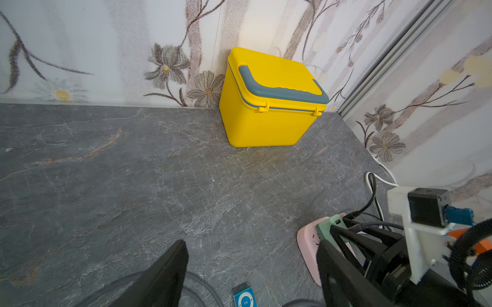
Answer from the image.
The gripper is, relative to the pink power strip at (308, 238) in this image, on the left.
Side of the mint-green plastic charger block at (335, 221) the gripper is on (as seen in the image): left
